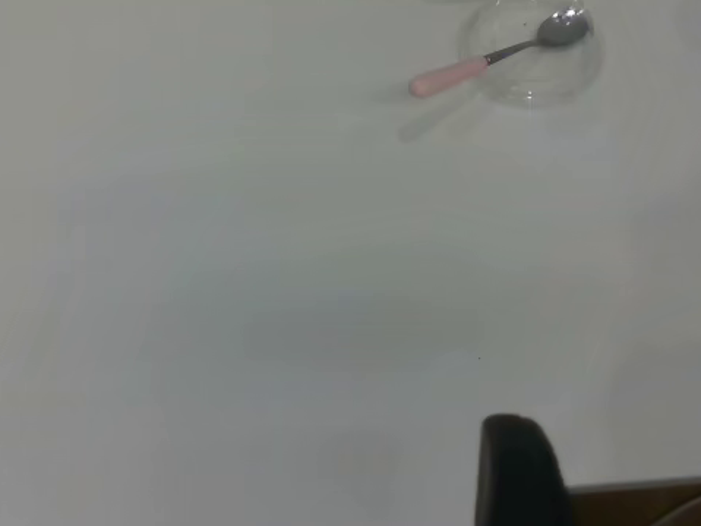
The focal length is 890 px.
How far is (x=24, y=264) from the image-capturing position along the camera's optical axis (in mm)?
525

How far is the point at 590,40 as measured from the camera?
1.910ft

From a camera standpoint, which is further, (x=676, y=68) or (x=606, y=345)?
(x=676, y=68)

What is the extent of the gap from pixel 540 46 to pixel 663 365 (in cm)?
22.1

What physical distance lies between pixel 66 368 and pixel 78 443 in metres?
0.04

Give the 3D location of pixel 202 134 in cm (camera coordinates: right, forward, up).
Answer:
(-9.2, 56.1, 8.1)

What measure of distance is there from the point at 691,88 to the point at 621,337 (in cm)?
17.6

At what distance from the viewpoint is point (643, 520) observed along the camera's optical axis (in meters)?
1.31

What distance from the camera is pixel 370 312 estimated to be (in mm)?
507

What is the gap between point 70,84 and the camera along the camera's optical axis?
0.58 meters

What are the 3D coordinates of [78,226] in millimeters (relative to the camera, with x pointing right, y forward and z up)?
(-162, 535, 22)

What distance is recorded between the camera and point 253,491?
46.6 centimetres

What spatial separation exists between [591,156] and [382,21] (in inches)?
6.48

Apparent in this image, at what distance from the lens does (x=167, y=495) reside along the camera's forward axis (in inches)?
18.35

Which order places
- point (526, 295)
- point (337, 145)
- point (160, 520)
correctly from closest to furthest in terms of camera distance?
point (160, 520) < point (526, 295) < point (337, 145)

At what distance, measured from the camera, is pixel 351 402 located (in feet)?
1.59

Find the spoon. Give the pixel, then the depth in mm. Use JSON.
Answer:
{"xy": [493, 54], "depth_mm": 578}

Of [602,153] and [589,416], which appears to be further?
[602,153]
